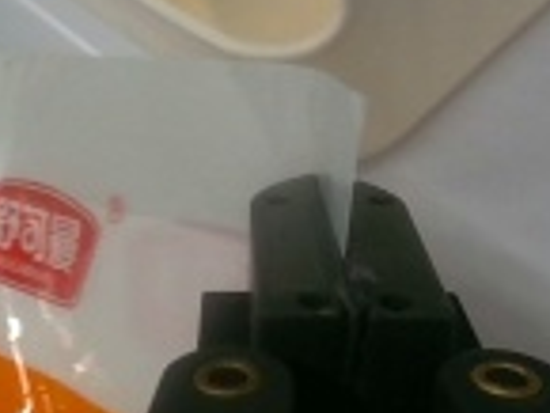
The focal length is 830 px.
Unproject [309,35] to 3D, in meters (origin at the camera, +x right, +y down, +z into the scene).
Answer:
(0.007, -0.035, 0.169)

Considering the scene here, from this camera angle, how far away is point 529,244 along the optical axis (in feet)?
0.593

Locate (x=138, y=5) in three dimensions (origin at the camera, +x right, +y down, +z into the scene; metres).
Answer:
(-0.033, -0.048, 0.197)

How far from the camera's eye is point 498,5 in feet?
0.637

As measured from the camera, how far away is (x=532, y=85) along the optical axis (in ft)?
0.673

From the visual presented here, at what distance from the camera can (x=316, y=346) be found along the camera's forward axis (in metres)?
0.082

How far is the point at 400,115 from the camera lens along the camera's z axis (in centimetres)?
19.4

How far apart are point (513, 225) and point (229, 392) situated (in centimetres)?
12.7

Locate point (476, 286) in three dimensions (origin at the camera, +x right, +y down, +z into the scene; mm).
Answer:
(43, 17, 178)

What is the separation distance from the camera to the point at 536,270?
6.95 inches

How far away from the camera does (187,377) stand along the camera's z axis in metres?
0.073

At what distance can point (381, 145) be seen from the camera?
199 millimetres

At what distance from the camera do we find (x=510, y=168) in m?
0.193
